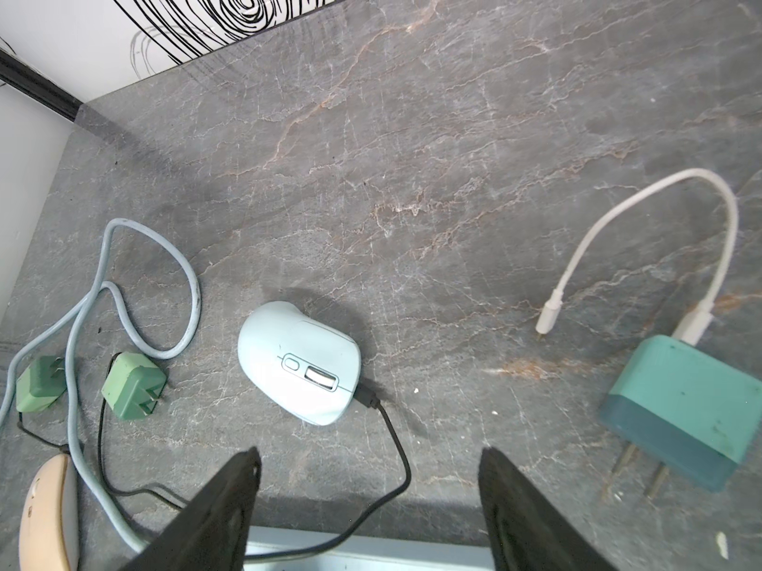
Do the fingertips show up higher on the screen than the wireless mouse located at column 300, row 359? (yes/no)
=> No.
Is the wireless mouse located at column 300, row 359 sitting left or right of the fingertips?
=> Left!
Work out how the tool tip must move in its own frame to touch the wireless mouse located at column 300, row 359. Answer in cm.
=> It's 4.6 cm to the left, 4.6 cm down and 10.2 cm forward.
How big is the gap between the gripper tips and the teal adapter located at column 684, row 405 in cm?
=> 13.6 cm, roughly.
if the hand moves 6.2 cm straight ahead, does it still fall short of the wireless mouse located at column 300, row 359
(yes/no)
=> yes
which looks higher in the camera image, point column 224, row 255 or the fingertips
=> Point column 224, row 255 is higher in the camera image.
